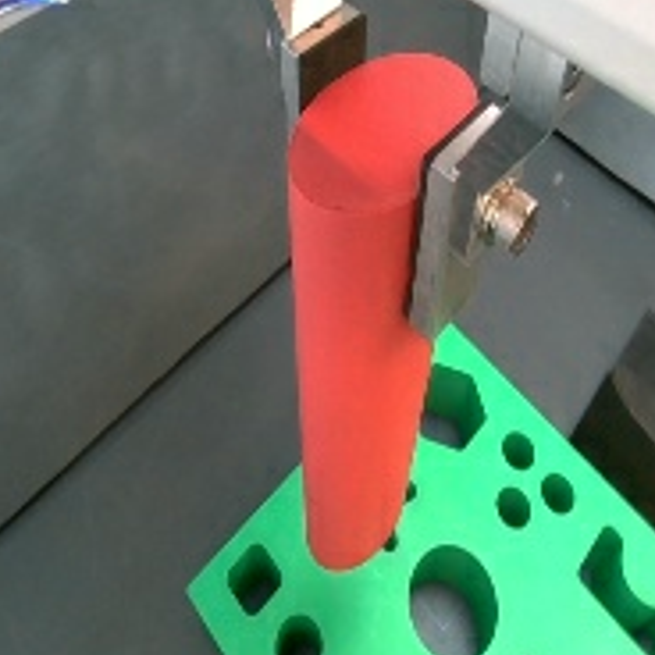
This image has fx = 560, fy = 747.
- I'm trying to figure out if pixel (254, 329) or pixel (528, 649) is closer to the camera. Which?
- pixel (528, 649)
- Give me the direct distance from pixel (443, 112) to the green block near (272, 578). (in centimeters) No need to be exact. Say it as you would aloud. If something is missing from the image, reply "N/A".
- twenty-eight centimetres
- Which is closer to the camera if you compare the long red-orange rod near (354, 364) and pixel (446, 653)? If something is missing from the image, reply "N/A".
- the long red-orange rod near (354, 364)
